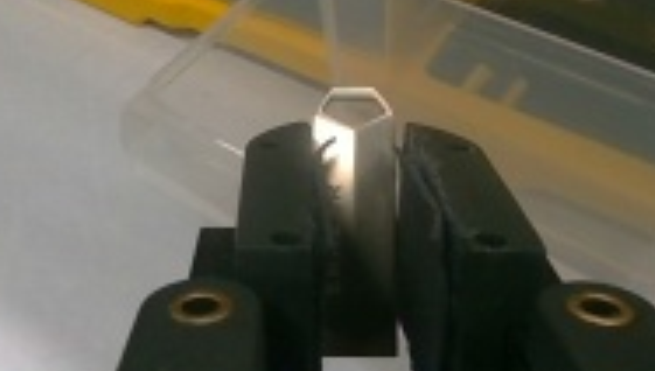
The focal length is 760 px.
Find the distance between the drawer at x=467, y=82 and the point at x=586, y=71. My estimate is 3.5 centimeters.
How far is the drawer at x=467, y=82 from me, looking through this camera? Close to 20.5 centimeters.
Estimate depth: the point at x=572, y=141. Roughly 19.6 centimeters.
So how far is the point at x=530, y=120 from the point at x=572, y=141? It's about 1.2 centimeters.
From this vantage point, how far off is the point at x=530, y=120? Estimated at 20.1 centimeters.
